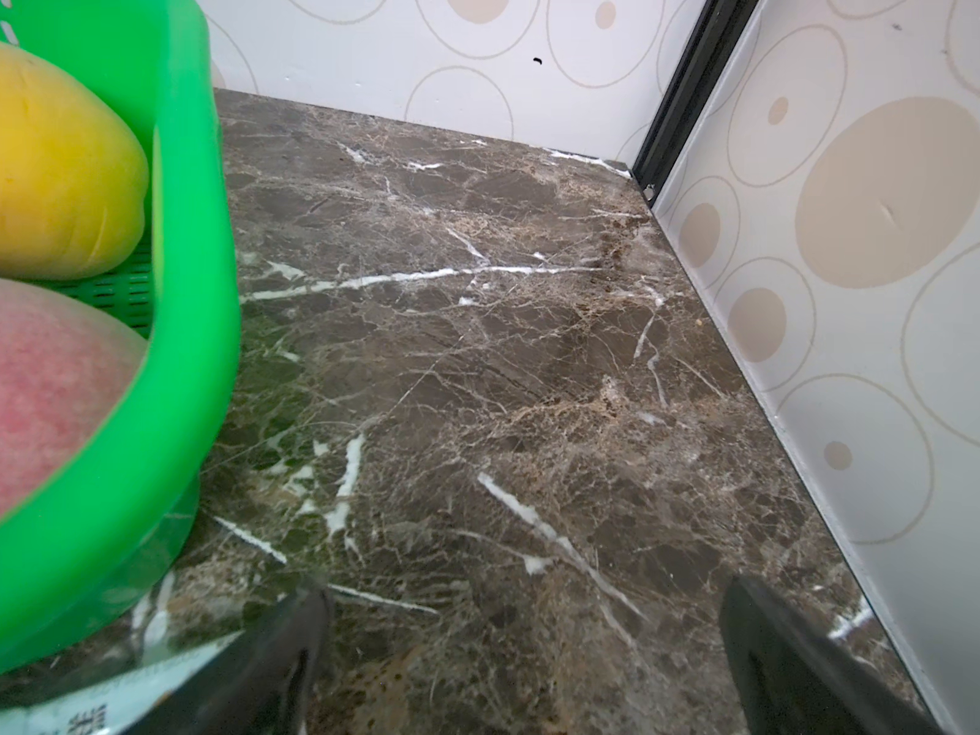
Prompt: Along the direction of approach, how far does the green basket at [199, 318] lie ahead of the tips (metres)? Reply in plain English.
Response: Along where the gripper points, the separation between its tips and the green basket at [199, 318] is 0.014 metres.

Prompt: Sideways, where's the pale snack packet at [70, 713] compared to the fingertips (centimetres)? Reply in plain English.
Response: Seen from the wrist camera, the pale snack packet at [70, 713] is offset from the fingertips by 11.6 centimetres to the left.

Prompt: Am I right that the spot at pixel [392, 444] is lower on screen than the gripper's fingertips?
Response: No.

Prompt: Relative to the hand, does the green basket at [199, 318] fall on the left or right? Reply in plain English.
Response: To bring the tool in line with the green basket at [199, 318], nudge it left.

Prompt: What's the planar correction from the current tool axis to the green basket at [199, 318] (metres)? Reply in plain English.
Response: The in-plane displacement from the gripper axis to the green basket at [199, 318] amounts to 0.067 metres to the left and 0.059 metres up.

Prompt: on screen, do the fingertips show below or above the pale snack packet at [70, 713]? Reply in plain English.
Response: The fingertips appear above the pale snack packet at [70, 713] in the photo.

